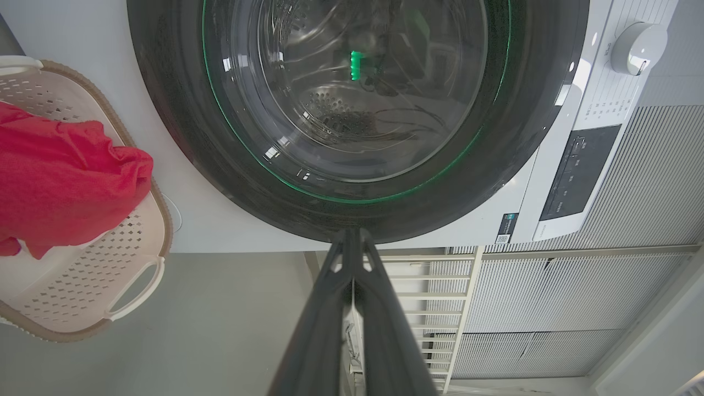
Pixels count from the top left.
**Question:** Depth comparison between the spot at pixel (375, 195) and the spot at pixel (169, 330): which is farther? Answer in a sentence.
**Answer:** The spot at pixel (169, 330) sits farther back.

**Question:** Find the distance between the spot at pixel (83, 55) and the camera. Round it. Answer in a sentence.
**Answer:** It's about 37 cm away.

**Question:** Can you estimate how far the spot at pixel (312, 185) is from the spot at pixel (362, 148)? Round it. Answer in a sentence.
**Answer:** I'd say 10 cm.

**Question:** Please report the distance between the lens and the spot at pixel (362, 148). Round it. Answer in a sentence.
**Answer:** It's about 43 cm away.

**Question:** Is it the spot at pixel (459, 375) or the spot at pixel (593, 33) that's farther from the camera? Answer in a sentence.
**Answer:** That's the spot at pixel (459, 375).

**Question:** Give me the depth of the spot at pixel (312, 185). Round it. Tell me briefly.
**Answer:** Roughly 44 cm.

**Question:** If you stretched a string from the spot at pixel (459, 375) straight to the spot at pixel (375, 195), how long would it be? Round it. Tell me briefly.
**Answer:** 248 cm

